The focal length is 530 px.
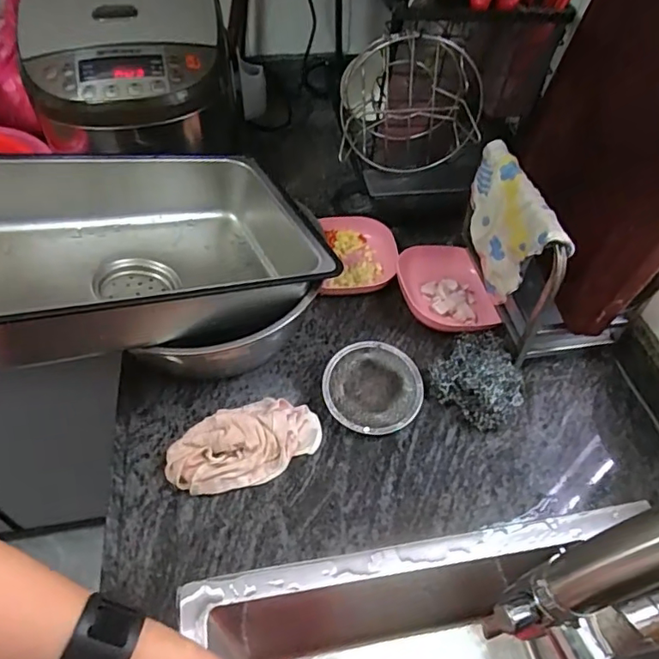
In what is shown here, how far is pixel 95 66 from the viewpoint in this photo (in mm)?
656

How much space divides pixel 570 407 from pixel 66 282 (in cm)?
56.1

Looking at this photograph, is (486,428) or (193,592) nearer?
(193,592)

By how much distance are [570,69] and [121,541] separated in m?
0.713

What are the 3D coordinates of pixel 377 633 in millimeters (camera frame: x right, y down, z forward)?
(55, 347, 604)

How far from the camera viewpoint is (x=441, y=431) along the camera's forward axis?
22.60 inches

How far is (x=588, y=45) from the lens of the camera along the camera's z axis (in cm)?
60.9

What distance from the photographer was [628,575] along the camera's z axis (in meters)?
0.195

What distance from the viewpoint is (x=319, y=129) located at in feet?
3.382

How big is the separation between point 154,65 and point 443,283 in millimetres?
448

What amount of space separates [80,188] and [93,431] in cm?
57.7

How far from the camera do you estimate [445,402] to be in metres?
0.593

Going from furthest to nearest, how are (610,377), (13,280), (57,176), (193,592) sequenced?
(610,377), (57,176), (13,280), (193,592)

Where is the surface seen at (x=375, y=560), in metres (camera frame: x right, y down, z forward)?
(0.042, 0.212, 0.486)

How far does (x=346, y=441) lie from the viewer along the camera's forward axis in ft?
1.851

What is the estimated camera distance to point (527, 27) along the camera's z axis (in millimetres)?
568

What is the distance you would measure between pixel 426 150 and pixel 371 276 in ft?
0.565

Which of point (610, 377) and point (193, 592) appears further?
point (610, 377)

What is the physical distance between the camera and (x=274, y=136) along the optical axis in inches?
38.77

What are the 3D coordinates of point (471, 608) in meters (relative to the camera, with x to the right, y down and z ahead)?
(0.160, 0.314, 0.596)

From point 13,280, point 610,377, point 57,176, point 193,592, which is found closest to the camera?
point 193,592

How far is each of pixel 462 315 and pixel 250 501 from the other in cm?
34.0

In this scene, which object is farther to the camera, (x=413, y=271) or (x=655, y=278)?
(x=413, y=271)
